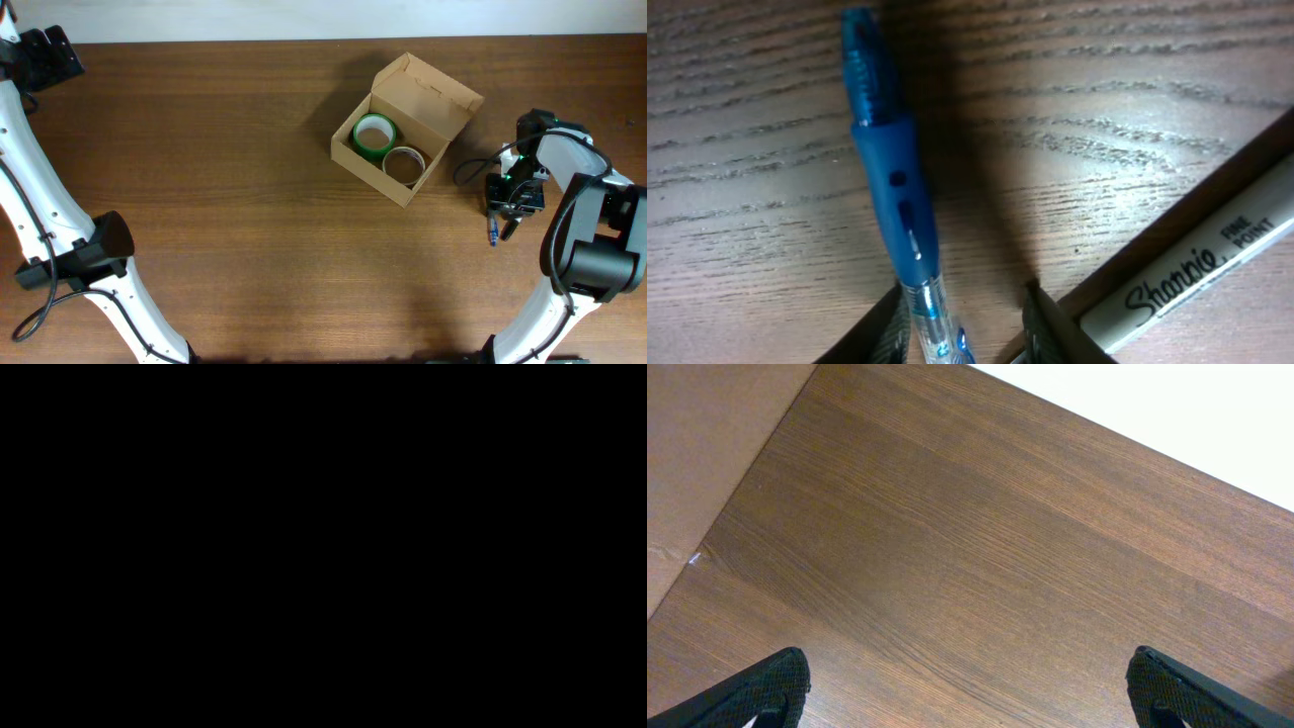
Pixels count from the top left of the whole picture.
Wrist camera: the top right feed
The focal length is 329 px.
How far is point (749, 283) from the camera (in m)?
0.095
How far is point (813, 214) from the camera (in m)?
0.079
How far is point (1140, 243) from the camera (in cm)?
8.3
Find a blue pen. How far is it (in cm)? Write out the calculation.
Pixel: (894, 192)
Edge pixels: (872, 197), (924, 183)
Apparent size = sqrt((924 - 872)**2 + (197 - 183)**2) = 54 px
Physical size ~ 1.1 cm
Distance from the camera = focal length * physical size / apparent size = 329 * 1.1 / 54 = 6.7 cm
